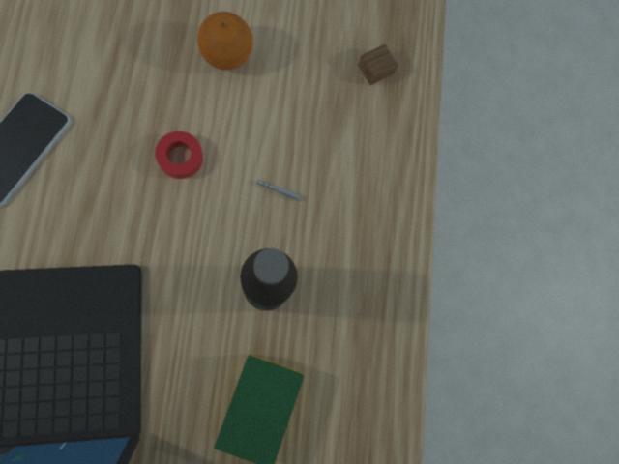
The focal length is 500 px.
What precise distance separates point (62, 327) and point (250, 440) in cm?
26.7

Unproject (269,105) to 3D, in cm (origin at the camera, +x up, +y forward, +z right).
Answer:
(17.8, 70.6, -5.7)

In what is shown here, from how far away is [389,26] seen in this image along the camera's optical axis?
2.459ft

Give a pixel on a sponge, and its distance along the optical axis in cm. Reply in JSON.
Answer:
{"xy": [259, 411], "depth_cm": 58.8}

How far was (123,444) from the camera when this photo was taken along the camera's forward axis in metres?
0.57

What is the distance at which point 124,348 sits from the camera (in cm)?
61.2

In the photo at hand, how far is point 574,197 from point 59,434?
1.57 metres

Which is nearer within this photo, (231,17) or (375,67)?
(231,17)

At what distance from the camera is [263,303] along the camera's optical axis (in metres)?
0.51

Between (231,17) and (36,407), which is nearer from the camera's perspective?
(36,407)

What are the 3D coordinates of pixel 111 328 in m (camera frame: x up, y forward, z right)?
(-0.118, 0.616, -0.243)

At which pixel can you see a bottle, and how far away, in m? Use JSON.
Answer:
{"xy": [268, 273], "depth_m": 0.429}

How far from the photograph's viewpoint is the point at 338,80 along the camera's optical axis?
72.4cm

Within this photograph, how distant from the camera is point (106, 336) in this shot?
2.008 feet

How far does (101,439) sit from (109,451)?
3.9 cm

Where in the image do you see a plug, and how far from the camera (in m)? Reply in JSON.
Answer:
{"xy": [280, 190], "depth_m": 0.674}

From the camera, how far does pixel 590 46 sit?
1720mm

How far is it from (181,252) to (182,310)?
75 millimetres

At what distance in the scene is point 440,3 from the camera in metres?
0.77

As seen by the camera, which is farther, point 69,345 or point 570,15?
point 570,15
